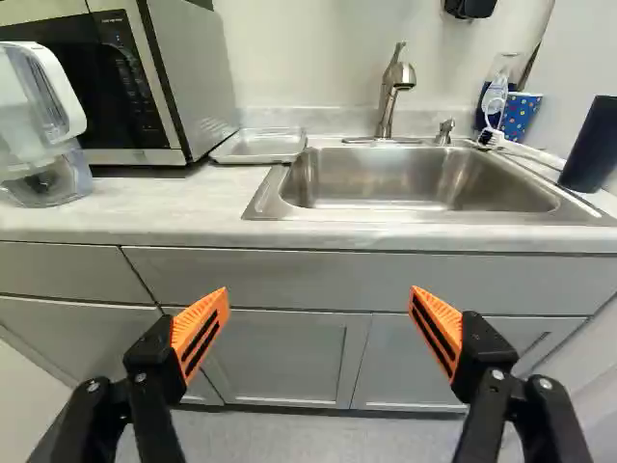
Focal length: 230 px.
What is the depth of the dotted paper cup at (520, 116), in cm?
59.5
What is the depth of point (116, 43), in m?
0.373
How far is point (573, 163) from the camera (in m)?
0.440
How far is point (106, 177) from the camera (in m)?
0.523
